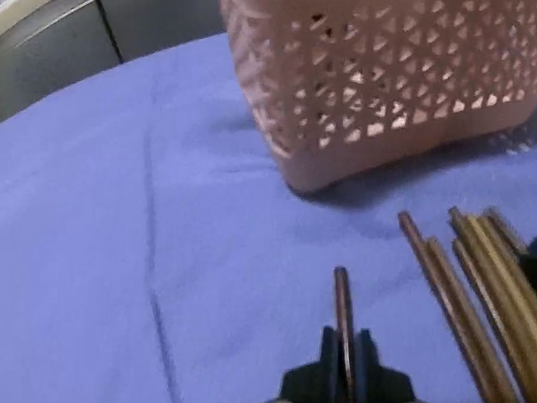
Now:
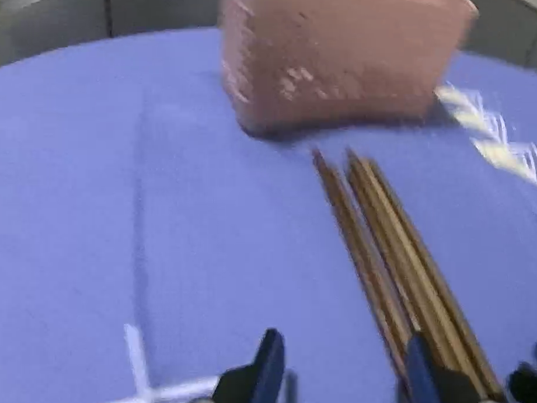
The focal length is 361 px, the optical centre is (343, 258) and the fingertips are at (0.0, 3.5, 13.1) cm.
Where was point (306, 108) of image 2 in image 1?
[369, 146]
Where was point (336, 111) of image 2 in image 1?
[415, 141]
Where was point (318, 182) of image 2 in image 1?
[411, 258]
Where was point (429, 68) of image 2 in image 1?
[534, 58]
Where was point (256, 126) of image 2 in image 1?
[304, 181]
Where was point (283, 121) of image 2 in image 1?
[341, 168]
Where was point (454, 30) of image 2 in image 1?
out of view
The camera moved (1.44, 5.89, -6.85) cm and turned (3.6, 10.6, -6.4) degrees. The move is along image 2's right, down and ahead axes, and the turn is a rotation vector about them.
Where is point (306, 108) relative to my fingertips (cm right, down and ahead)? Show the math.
Match in image 1: (369, 146)
Lens distortion: too large to triangulate
Depth by eye ≈ 22.2 cm
Right of the camera ≈ -2.4 cm
Down from the camera ≈ -9.8 cm
Offset = (right, down, depth) - fingertips = (-2.4, -9.8, 22.2) - (0.0, 3.5, 13.1) = (-2.4, -13.3, 9.1) cm
If I closed now, would that point be between the fingertips? no
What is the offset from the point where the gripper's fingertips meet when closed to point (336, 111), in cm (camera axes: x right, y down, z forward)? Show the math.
Match in image 1: (415, 141)
Lens distortion: too large to triangulate
Depth by eye ≈ 23.5 cm
Right of the camera ≈ -0.5 cm
Down from the camera ≈ -10.2 cm
Offset = (right, down, depth) - fingertips = (-0.5, -10.2, 23.5) - (0.0, 3.5, 13.1) = (-0.5, -13.7, 10.4) cm
If I closed now, would that point be between the fingertips? no
